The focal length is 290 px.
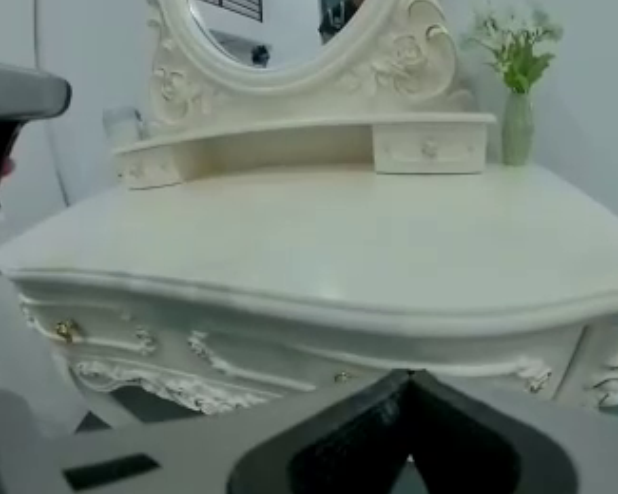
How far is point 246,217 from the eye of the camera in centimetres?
34.4

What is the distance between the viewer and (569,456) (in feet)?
0.119

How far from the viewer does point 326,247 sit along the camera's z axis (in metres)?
0.245

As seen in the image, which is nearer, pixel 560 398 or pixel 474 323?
pixel 474 323

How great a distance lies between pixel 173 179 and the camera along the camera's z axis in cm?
57.3

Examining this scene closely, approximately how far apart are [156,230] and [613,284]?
45.6 centimetres

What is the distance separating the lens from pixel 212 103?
0.588 meters

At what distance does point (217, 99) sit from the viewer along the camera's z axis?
0.579 metres

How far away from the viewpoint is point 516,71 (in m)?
0.305

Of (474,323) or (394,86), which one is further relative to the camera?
(394,86)

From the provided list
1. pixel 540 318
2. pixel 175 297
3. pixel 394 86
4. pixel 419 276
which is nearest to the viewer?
pixel 540 318

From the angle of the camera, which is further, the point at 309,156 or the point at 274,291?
the point at 309,156

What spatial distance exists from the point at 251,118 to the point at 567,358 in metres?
0.635

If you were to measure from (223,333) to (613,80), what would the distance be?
2.506 ft

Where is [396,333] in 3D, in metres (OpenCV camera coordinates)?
(0.050, 0.053, 0.162)

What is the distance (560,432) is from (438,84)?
0.521 meters

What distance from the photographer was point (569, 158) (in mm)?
392

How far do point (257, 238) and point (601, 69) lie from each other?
670 millimetres

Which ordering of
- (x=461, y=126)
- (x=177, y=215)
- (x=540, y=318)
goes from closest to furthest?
1. (x=540, y=318)
2. (x=461, y=126)
3. (x=177, y=215)

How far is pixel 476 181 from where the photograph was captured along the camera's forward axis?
0.340 metres

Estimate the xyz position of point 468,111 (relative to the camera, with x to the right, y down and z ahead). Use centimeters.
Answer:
(26.9, -24.7, 41.7)

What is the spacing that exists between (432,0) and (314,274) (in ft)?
1.598

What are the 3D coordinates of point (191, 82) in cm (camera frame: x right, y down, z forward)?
(-27.0, -33.8, 57.9)
